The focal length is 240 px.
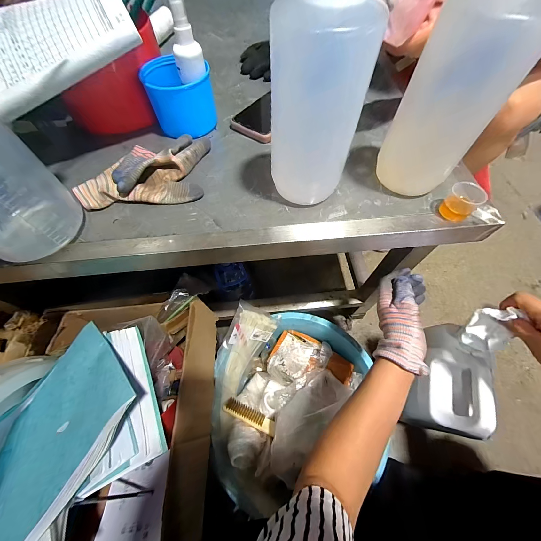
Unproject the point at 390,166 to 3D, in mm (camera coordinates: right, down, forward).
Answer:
(154, -133, 311)

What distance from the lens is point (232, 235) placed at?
0.292m

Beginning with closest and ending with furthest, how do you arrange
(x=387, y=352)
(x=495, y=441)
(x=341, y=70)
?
(x=341, y=70) → (x=387, y=352) → (x=495, y=441)

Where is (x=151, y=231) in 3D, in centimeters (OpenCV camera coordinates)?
(-14.7, -4.8, 29.8)

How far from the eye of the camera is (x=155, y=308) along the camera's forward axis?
0.467 metres

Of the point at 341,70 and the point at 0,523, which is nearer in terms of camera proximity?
the point at 341,70

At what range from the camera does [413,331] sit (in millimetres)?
334

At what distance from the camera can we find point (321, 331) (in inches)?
22.17

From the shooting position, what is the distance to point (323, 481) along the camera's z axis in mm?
280

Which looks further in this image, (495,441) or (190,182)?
(495,441)

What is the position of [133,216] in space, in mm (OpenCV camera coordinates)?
(-174, -68, 308)

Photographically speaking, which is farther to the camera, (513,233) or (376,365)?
(513,233)

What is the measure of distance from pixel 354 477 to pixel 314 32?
44.0cm

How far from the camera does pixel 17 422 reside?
0.396 meters

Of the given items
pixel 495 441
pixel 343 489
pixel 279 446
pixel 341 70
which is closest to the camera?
pixel 341 70

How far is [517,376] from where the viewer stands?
617 mm

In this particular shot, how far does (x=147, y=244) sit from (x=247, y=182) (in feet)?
0.497

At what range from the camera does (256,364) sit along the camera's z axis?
2.006 feet

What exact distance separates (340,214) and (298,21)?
18.3cm

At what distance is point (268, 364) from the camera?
54.5 cm

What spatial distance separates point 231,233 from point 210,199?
6.2 cm

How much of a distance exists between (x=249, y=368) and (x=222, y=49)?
716 millimetres

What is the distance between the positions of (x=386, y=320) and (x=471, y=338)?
0.514 ft
